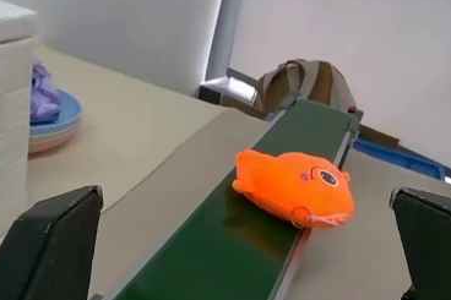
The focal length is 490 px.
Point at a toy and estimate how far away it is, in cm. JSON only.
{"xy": [300, 189], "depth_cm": 36.1}
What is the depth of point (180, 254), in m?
0.325
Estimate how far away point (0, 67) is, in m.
0.336
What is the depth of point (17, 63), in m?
0.350
